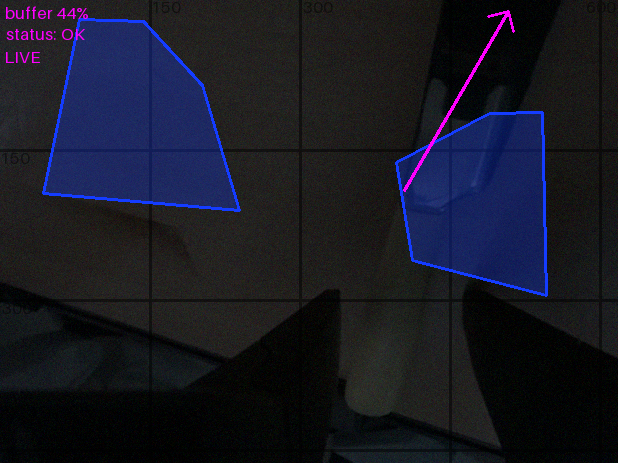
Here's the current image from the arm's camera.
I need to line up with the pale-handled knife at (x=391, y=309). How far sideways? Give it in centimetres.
left by 0.3 cm
